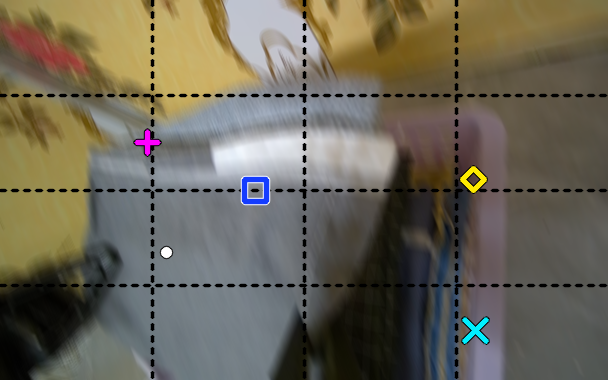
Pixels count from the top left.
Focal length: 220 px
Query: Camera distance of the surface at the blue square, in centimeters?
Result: 10.6
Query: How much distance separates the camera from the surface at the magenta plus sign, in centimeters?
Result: 18.0
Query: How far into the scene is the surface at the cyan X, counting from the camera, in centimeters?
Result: 10.8
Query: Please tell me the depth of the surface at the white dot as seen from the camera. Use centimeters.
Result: 16.7
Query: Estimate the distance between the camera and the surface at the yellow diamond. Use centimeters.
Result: 14.4
